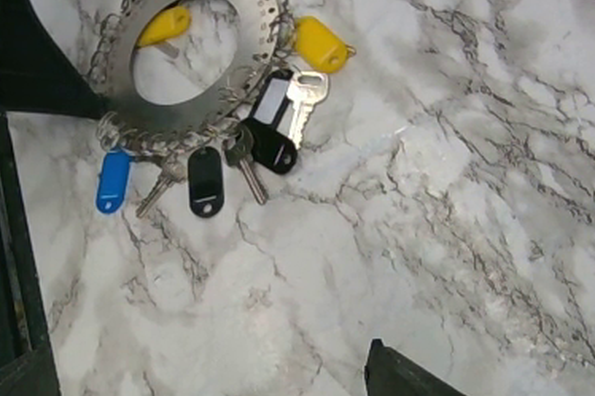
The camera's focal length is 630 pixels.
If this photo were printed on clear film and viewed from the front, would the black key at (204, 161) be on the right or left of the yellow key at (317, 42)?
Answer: Left
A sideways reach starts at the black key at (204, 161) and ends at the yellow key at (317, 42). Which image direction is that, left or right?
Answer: Right
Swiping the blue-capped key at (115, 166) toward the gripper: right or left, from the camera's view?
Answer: Right
